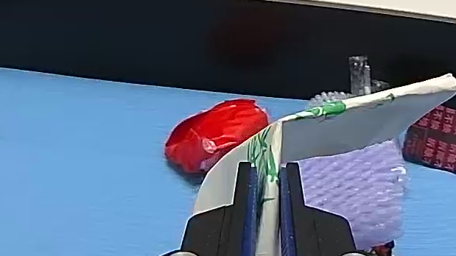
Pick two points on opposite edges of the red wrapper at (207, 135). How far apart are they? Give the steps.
Physical span ≈ 7.7 cm
Edges: (170, 165), (254, 100)
Apparent span = √((254 - 170)² + (165 - 100)²) = 106 px
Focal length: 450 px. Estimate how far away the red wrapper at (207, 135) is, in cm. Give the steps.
Distance = focal length · physical span / apparent span = 450 · 7.7 / 106 = 32.7 cm
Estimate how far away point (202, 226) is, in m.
0.087
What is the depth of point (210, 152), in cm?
29.1
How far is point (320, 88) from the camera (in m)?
0.392
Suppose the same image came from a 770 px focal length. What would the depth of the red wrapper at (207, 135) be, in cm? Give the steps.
Distance = focal length · physical span / apparent span = 770 · 7.7 / 106 = 55.9 cm
